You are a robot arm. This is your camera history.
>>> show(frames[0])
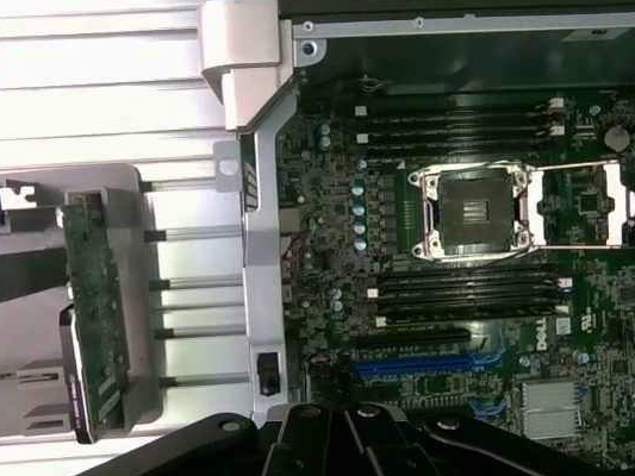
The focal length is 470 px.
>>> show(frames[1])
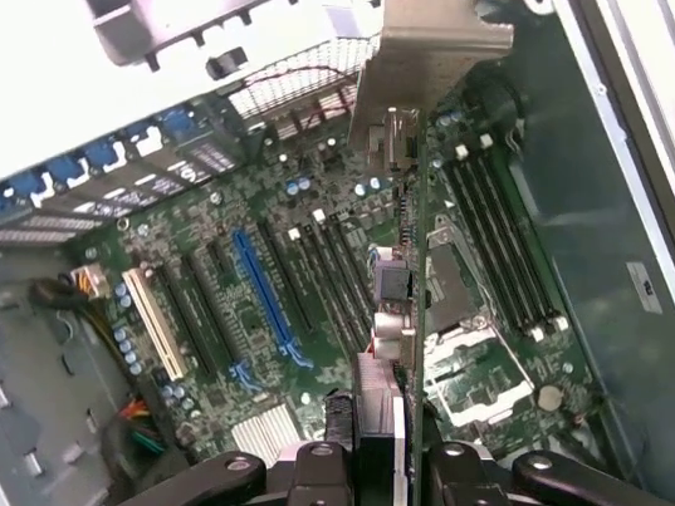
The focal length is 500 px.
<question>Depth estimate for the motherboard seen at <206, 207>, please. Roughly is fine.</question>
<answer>Around 37 centimetres</answer>
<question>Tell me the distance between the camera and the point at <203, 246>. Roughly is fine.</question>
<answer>Around 37 centimetres</answer>
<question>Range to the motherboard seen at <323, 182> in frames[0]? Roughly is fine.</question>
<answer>Around 36 centimetres</answer>
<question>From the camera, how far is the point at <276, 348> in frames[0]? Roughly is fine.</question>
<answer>Around 21 centimetres</answer>
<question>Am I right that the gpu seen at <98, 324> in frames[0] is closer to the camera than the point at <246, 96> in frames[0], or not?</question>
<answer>No</answer>
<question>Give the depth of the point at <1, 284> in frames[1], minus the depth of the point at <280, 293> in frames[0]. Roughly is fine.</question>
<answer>8 centimetres</answer>
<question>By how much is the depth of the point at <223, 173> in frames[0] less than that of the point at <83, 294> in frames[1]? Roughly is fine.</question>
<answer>11 centimetres</answer>
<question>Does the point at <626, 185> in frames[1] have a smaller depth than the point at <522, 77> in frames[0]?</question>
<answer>Yes</answer>
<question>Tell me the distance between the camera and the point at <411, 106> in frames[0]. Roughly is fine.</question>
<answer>Around 35 centimetres</answer>
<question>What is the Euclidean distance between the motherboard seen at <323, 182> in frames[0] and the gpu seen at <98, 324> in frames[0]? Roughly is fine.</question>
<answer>Around 19 centimetres</answer>
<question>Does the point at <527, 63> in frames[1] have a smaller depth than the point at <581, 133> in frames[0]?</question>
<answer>Yes</answer>
